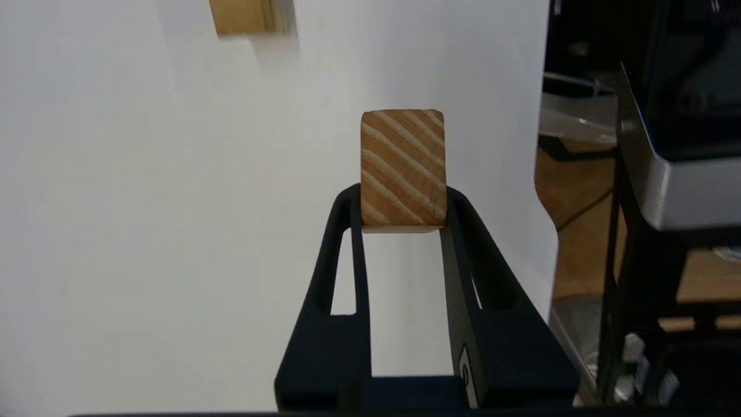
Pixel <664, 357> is 1.6 cm above the table.
